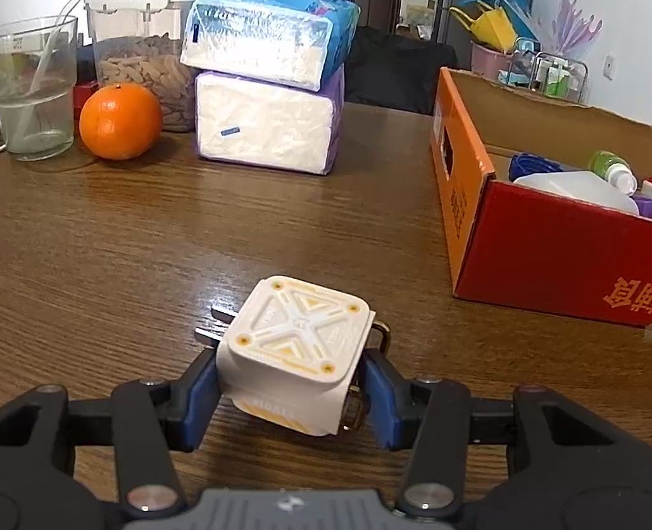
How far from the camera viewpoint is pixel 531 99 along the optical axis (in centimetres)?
37.8

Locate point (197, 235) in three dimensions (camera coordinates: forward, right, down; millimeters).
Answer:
(263, -73, -17)

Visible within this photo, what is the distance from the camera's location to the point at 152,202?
284 mm

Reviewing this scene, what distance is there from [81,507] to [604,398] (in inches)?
8.70

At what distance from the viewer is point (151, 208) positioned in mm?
278

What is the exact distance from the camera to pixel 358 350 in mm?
137

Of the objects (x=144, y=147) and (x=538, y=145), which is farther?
(x=538, y=145)

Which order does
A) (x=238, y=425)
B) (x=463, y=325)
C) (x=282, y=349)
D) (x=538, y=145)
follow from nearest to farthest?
(x=282, y=349), (x=238, y=425), (x=463, y=325), (x=538, y=145)

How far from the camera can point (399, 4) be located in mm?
3908

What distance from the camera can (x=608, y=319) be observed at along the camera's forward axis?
0.23 m

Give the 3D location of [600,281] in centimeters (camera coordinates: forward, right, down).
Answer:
(21.9, 14.4, 1.0)

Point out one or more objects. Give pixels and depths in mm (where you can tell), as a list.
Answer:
- glass (29, 86)
- open cardboard box (580, 263): 214 mm
- white plug adapter (295, 349): 134 mm
- wooden table (41, 251): 232 mm

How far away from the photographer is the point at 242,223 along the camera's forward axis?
27.6 cm

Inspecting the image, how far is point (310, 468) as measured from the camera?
158 mm

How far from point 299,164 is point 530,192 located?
17.9 cm

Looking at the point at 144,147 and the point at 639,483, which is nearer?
the point at 639,483

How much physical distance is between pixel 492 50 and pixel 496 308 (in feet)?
7.87

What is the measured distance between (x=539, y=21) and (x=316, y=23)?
254.3cm
